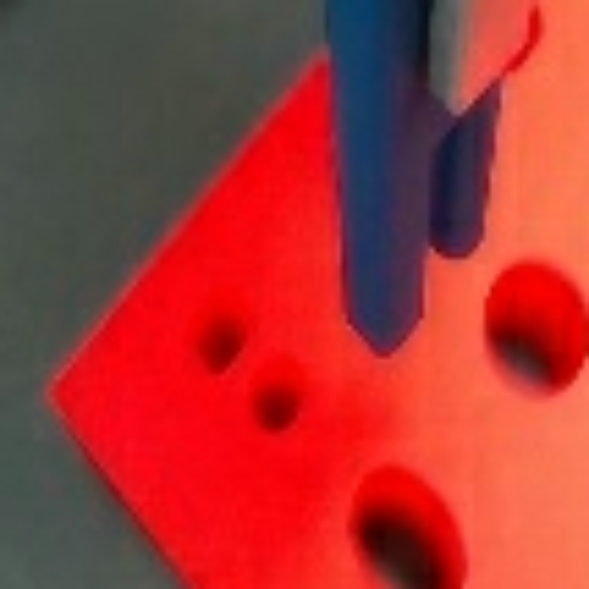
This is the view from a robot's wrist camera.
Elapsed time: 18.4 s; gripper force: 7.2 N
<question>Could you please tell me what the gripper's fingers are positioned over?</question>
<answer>The fingers are over a flat red piece.</answer>
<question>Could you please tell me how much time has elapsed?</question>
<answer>The elapsed time is 18.4 s.</answer>
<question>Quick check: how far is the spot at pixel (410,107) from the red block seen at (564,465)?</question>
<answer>158 mm.</answer>
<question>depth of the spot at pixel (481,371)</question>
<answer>278 mm.</answer>
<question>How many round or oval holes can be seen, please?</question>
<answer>There are four holes in view.</answer>
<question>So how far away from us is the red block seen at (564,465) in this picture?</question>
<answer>268 mm.</answer>
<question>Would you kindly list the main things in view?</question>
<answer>Red piece, blue gripper fingers, grey surface</answer>
